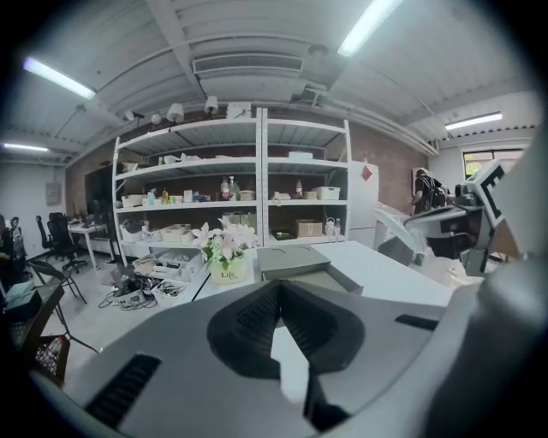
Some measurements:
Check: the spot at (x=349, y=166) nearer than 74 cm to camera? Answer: no
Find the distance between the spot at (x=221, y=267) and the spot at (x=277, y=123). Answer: Best guess: 1390 mm.
